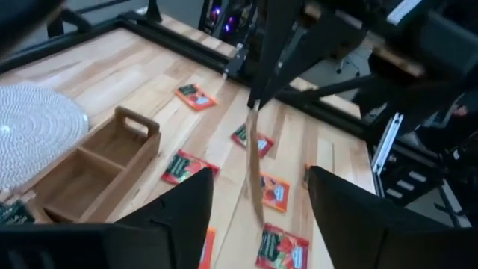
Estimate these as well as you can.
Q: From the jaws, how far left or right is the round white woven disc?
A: 30.4 cm left to line up with the round white woven disc.
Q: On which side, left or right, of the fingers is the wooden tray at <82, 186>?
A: I'm going with left.
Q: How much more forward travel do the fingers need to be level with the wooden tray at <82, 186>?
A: Approximately 17.3 cm.
